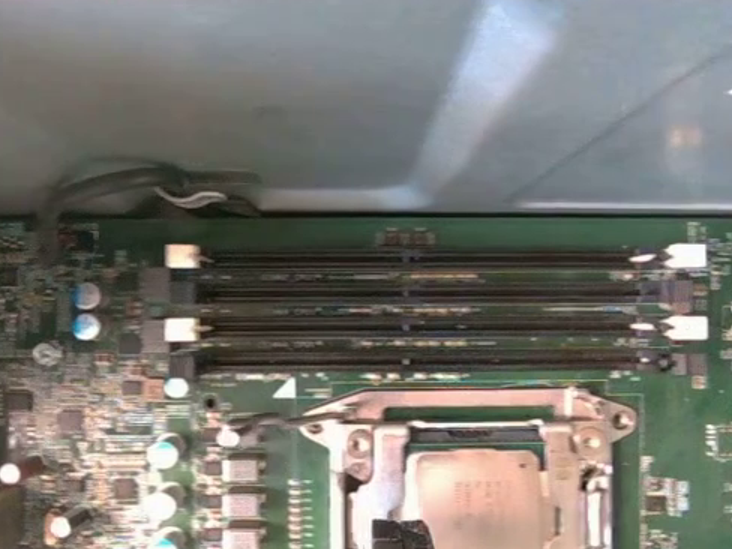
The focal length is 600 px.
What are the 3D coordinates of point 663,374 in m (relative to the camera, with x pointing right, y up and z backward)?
(0.093, -0.031, -0.183)

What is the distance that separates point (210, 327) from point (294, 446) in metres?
0.044

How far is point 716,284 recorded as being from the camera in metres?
0.185

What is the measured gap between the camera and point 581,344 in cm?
18.0

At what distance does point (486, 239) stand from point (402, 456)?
7.0 cm

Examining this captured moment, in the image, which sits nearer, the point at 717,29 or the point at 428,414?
the point at 717,29

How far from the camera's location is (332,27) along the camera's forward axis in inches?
2.94

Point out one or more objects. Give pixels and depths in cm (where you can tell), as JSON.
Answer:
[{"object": "cpu cover", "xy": [588, 494], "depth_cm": 17.4}, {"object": "green motherboard", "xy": [722, 444], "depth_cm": 18.2}, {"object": "thin wire lever", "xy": [260, 422]}]

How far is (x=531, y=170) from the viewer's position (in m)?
0.135

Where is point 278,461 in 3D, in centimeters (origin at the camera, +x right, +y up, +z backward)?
(-2.7, -5.7, -17.8)

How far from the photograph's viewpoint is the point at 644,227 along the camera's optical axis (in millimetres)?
184

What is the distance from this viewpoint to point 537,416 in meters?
0.178

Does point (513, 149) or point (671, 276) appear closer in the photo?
point (513, 149)

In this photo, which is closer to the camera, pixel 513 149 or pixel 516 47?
pixel 516 47

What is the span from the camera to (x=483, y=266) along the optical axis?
182 mm

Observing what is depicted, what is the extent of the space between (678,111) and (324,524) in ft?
0.477

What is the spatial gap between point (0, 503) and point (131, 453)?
37mm

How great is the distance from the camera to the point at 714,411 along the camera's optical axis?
183mm
